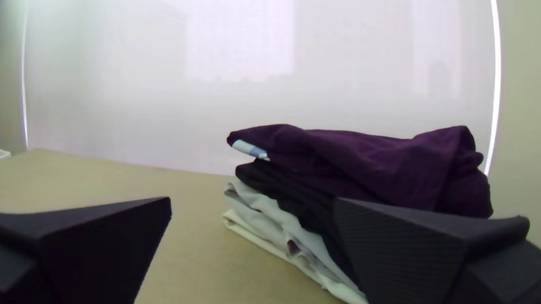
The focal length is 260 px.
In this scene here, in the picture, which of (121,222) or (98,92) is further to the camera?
(98,92)

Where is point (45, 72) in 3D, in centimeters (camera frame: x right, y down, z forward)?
(-93.6, -32.3, 75.2)

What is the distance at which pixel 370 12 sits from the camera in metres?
0.573

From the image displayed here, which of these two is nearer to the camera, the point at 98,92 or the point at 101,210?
the point at 101,210

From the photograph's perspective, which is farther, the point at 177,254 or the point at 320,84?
the point at 320,84

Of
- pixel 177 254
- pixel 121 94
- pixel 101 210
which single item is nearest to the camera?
pixel 101 210

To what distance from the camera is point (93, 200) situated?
39.5cm

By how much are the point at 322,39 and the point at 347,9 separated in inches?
4.28

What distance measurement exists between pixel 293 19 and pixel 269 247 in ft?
1.786

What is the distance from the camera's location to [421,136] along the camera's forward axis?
252 millimetres

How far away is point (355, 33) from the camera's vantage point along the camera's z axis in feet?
1.948

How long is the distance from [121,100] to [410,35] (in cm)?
87.0

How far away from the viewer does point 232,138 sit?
377mm

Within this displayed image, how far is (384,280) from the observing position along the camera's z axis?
0.226ft

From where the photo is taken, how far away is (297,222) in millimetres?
282

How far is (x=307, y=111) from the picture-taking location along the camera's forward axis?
2.162ft

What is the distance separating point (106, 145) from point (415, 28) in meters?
1.022

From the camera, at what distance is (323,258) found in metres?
0.244

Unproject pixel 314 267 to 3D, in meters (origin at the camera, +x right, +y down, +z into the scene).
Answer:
(0.047, 0.121, 0.252)

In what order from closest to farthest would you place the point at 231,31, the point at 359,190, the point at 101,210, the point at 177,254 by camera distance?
the point at 101,210 → the point at 359,190 → the point at 177,254 → the point at 231,31

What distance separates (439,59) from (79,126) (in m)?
1.195

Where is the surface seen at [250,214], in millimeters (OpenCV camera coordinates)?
(-25, 82, 338)

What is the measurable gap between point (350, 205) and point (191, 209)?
372 mm
